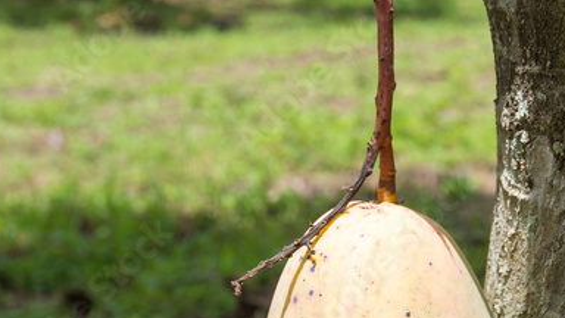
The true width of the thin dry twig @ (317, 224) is 0.003 m.
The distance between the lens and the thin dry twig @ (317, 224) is 0.432 m.
